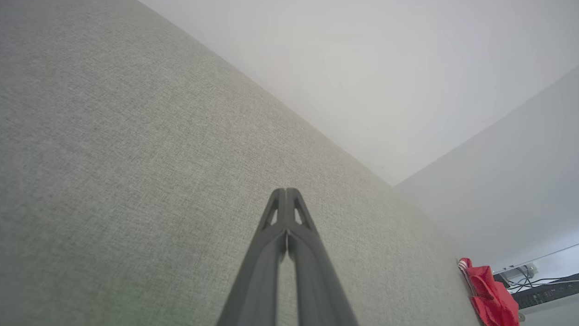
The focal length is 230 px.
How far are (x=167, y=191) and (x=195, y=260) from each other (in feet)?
0.19

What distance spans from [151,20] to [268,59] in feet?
0.94

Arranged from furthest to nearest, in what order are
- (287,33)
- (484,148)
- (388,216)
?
1. (484,148)
2. (287,33)
3. (388,216)

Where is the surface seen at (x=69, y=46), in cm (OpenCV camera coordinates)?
(-21.4, -11.2, 20.2)

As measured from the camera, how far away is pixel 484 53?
0.51 metres

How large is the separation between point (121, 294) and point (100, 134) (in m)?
0.12

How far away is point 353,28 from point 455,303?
57.7 centimetres

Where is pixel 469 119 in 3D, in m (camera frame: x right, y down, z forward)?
(0.514, -0.124, 0.626)

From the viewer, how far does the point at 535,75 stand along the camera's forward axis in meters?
0.53

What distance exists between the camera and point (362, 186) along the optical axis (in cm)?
39.3

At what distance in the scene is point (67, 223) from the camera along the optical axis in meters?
0.13

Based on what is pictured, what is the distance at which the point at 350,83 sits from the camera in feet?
1.93

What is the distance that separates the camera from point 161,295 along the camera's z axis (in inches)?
5.53

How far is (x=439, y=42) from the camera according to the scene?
0.51 metres

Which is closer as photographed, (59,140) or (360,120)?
(59,140)

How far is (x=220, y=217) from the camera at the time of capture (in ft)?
0.62

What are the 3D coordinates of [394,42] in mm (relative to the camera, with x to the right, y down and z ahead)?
(249, -285, 515)

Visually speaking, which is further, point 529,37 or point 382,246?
point 529,37

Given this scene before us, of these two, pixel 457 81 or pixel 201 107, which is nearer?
pixel 201 107

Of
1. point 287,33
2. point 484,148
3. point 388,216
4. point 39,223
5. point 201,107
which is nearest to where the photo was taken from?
point 39,223

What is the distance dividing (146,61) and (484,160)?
3.056 ft

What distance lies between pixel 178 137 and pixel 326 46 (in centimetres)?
45.7

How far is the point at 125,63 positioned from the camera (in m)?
0.23
